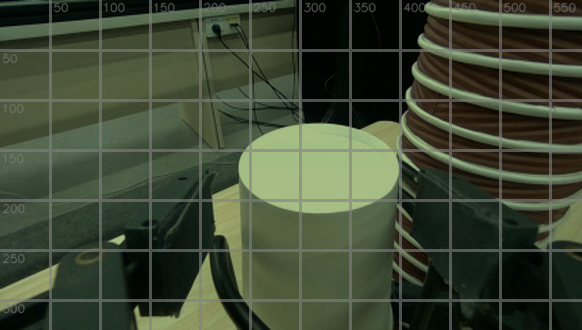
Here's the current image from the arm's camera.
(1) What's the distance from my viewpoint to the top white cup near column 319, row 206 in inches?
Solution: The camera is 3.8 inches from the top white cup near column 319, row 206.
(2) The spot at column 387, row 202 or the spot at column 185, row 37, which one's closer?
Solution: Should be the spot at column 387, row 202.
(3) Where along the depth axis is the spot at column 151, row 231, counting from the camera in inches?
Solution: Its depth is about 2.6 inches.
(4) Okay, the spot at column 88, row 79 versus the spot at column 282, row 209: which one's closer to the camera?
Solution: I'd say the spot at column 282, row 209.
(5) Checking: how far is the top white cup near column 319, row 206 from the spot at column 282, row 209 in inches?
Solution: It's about 0.5 inches.
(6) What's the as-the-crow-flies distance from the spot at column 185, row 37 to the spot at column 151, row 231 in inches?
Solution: I'd say 54.7 inches.
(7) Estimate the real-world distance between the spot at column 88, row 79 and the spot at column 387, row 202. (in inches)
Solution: 53.4 inches
